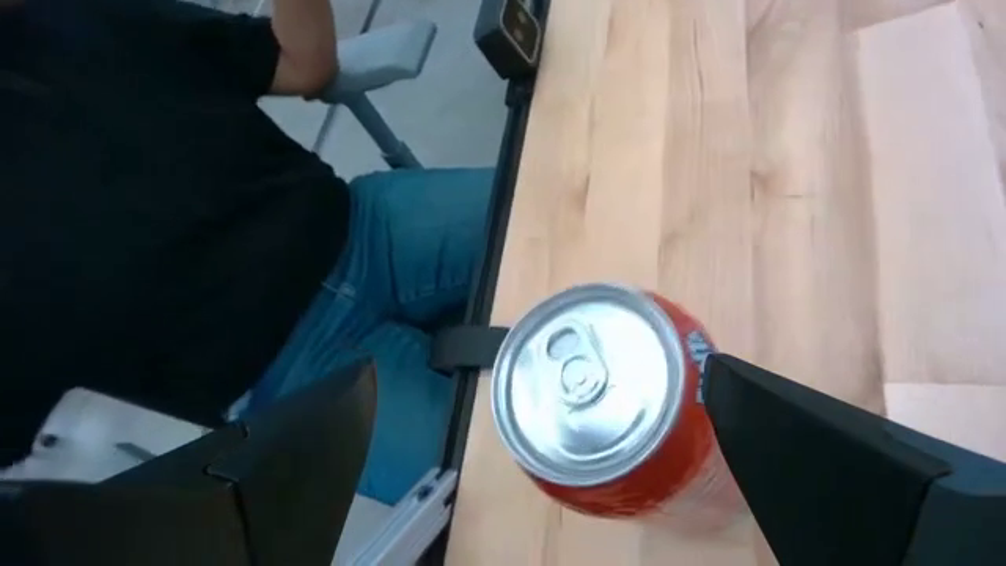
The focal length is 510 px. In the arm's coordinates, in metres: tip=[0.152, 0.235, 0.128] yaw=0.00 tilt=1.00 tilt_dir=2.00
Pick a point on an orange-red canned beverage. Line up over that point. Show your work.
Orange-red canned beverage: pixel (599, 411)
Spot straight below the gripper: (594, 399)
Offset right in the image ≈ 0.001 m
Offset up in the image ≈ -0.003 m
Image right, in the arm's axes = (cos(yaw), sin(yaw)) = (cos(0.00), sin(0.00)) = (1.000, 0.000)
Image up, in the arm's axes = (-sin(yaw), cos(yaw)) = (0.000, 1.000)
Move = offset right * image right + offset up * image up = 0.001 * (1.000, 0.000) + (-0.003) * (0.000, 1.000) = (0.001, -0.003) m
New position = tip + move = (0.152, 0.235) + (0.001, -0.003) = (0.153, 0.232) m
Distance to move = sqrt(0.001^2 + (-0.003)^2) = 0.003 m
Lined up before the move (within 0.02 m)? 0.003 < 0.02, so yes
